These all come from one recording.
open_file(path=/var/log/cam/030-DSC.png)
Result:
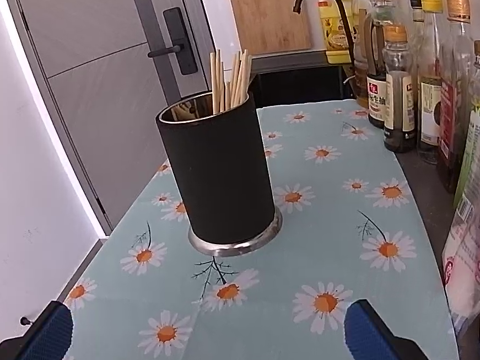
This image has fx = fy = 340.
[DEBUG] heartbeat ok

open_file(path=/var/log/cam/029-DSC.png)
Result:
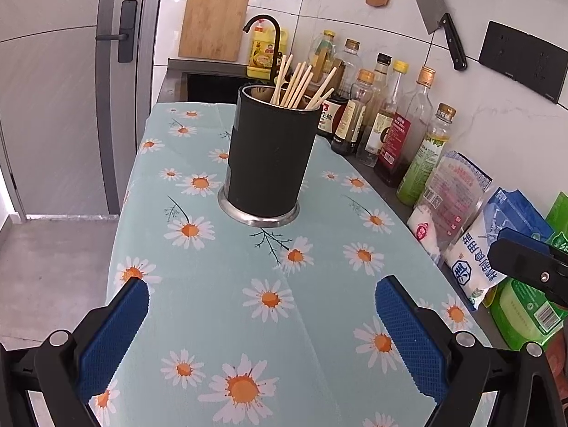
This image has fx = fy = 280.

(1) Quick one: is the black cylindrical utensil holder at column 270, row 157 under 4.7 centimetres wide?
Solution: no
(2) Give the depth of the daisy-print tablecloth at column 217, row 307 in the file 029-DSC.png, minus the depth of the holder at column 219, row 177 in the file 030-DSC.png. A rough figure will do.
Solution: -8 centimetres
